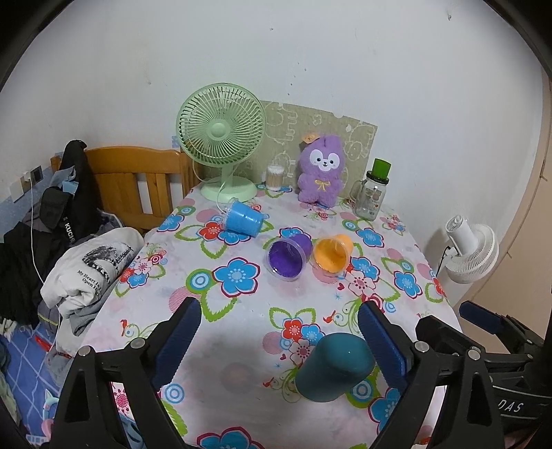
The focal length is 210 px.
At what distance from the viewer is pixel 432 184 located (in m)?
0.668

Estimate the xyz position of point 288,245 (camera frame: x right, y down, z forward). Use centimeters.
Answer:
(2.0, 0.9, 41.6)

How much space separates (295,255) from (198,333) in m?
0.239

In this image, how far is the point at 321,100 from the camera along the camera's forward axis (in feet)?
1.799

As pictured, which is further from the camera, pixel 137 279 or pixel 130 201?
pixel 130 201

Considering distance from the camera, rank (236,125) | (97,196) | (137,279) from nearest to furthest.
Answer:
1. (137,279)
2. (236,125)
3. (97,196)

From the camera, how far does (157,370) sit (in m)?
0.060

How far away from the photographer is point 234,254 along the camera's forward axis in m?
0.423

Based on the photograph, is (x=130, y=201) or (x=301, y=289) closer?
(x=301, y=289)

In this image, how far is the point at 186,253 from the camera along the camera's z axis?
40.3 centimetres

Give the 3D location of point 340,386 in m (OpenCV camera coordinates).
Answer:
(0.062, 0.143, 0.166)

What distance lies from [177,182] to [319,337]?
0.715 metres

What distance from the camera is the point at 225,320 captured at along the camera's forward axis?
0.303 meters

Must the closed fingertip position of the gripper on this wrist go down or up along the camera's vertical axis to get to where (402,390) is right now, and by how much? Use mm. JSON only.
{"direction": "down", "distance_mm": 24}

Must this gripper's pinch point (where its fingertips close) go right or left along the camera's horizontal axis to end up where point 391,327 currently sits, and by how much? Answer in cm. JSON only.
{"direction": "right", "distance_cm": 5.4}

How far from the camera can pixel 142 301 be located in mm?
296

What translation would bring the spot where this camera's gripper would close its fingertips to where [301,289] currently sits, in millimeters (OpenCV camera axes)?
(42, 53, 242)

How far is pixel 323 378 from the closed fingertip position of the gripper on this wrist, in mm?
115

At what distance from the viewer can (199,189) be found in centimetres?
63.2

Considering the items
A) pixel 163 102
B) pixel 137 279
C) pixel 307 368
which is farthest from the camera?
pixel 163 102

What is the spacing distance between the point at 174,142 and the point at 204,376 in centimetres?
72.0

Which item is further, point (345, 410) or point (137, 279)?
point (137, 279)

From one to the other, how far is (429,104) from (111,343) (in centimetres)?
105.1

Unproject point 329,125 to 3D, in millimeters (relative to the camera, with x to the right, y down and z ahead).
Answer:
(165, -368, 597)

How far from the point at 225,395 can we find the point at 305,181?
22.69 inches

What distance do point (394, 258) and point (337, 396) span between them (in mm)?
392

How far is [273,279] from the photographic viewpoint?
384 mm
